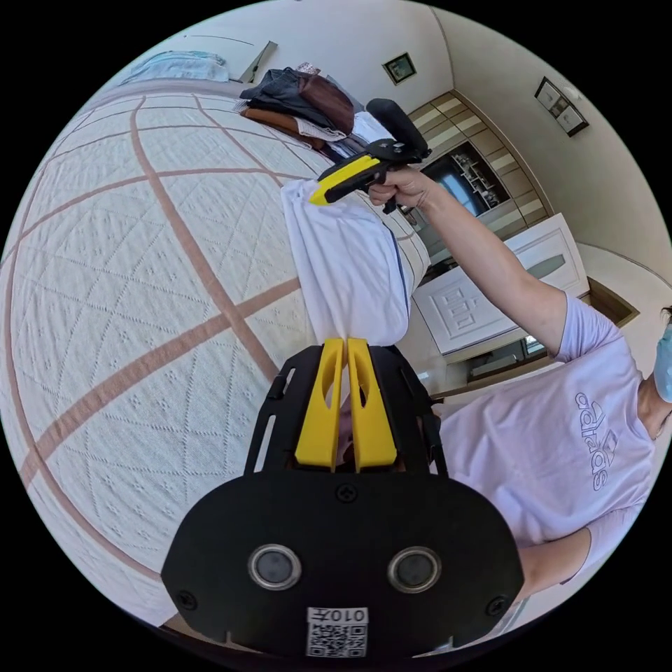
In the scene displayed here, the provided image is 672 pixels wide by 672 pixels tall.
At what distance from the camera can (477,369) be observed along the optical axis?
3385 millimetres

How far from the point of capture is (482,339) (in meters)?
2.143

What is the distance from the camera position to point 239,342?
0.138 m

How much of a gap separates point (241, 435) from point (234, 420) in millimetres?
12

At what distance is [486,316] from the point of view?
196.6 cm

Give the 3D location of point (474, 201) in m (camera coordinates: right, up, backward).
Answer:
(2.311, 2.417, -2.320)

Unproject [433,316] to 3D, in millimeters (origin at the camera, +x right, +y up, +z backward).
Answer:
(1242, 369, -2376)

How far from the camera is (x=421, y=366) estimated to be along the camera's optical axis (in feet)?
6.370

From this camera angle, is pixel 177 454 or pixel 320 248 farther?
pixel 320 248

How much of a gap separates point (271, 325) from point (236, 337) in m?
0.035

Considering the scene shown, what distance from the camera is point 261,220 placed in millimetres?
193

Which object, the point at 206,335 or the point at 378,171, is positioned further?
the point at 378,171

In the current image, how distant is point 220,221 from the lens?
15.3cm

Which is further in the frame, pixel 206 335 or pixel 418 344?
pixel 418 344

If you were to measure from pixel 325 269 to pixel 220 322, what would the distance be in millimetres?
146

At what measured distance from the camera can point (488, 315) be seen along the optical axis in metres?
1.938

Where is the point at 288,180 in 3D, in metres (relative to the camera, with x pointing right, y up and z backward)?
(-0.089, 0.288, -0.269)

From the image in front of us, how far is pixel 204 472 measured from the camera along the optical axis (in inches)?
3.69

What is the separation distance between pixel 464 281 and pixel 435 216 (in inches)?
86.30

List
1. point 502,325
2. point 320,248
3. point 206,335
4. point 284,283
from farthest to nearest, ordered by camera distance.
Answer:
point 502,325 → point 320,248 → point 284,283 → point 206,335

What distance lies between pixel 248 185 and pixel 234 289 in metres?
0.179

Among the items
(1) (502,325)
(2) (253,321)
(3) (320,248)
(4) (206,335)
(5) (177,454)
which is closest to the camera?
(5) (177,454)

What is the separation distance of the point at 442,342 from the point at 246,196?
2.775 metres
